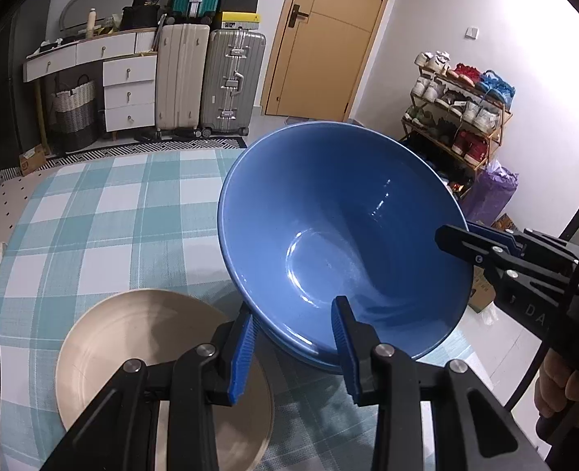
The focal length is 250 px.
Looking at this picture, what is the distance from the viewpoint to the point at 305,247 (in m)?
0.225

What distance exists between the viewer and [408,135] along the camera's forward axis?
2108 millimetres

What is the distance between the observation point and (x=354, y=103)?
9.576ft

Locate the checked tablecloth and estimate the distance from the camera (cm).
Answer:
[109, 209], 43.6 cm

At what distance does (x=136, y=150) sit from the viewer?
5.459 feet

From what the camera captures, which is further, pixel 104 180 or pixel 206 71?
pixel 206 71

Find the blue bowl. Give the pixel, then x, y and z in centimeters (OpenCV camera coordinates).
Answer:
(341, 243), at (4.9, 0.7, 23.3)

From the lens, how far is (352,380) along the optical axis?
79 millimetres

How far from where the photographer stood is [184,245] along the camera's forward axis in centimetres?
43.0

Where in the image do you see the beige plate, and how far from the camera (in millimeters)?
(146,349), 263 millimeters

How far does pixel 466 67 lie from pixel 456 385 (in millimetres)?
2353

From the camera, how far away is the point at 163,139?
1.840 metres

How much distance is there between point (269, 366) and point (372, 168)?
27.5 cm

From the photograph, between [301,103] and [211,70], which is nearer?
[211,70]

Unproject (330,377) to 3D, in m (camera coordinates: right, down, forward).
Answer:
(0.057, 0.199, 0.306)

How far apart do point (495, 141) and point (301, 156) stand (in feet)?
6.925

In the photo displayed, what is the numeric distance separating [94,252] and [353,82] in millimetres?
3183

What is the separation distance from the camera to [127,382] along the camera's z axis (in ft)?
0.212

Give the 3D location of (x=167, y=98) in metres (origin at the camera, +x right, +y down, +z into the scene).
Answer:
(-0.984, -1.093, 1.617)

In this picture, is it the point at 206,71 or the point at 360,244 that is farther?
the point at 206,71
